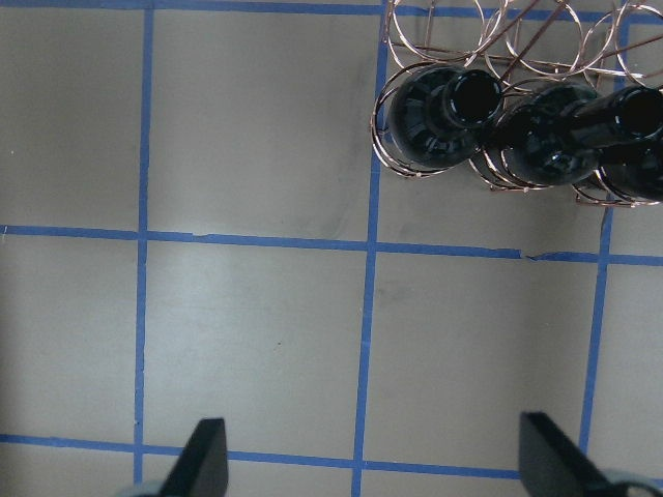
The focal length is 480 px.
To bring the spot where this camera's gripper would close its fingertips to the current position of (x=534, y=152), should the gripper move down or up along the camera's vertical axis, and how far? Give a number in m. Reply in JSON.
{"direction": "up", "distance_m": 0.123}

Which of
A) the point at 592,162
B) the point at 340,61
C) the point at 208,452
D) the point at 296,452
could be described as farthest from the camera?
the point at 296,452

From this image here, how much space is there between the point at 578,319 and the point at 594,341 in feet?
0.094

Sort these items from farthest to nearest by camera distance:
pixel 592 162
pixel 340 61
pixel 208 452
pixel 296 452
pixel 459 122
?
1. pixel 296 452
2. pixel 340 61
3. pixel 592 162
4. pixel 459 122
5. pixel 208 452

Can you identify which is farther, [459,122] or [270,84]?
[270,84]

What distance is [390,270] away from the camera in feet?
1.653

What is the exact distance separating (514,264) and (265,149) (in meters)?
0.285

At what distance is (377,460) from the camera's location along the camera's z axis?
1.716 feet

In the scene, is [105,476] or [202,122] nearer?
[202,122]

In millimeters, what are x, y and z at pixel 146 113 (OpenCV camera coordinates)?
(-201, -139, 502)

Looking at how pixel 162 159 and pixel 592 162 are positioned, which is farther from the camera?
pixel 162 159

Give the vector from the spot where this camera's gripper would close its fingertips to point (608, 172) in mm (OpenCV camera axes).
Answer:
(191, -114, 197)

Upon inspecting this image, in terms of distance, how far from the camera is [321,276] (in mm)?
508

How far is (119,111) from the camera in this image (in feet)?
1.652

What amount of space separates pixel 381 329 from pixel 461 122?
0.996ft

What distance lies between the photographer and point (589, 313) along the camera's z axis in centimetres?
49.8

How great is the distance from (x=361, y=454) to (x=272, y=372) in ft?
0.433

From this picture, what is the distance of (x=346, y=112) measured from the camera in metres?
0.492

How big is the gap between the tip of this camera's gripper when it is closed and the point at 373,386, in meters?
0.369

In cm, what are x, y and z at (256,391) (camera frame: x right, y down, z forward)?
(-8.9, 16.0, 52.3)

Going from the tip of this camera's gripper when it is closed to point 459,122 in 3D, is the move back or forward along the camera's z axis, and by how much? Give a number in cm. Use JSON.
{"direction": "forward", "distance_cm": 8.9}

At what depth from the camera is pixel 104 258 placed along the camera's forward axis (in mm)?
518

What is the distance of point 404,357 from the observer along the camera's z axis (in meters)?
0.511

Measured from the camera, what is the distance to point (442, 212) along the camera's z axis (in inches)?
19.52

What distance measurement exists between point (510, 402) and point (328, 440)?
20.0 cm

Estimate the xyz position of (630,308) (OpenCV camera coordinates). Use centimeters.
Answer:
(30.4, 6.5, 49.5)

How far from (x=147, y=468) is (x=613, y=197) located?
1.888ft
